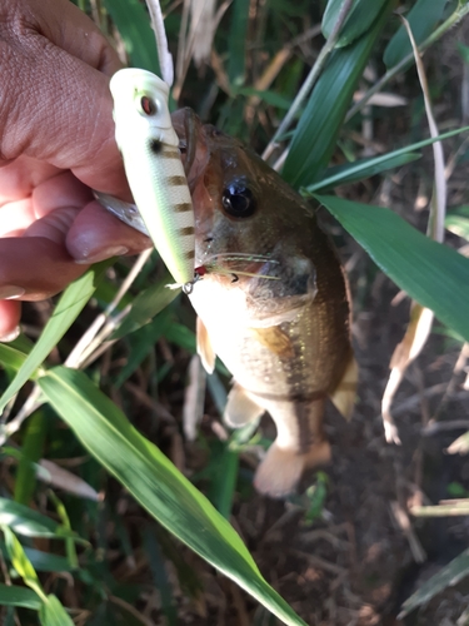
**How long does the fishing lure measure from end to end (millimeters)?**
63

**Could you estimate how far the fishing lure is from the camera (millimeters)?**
174

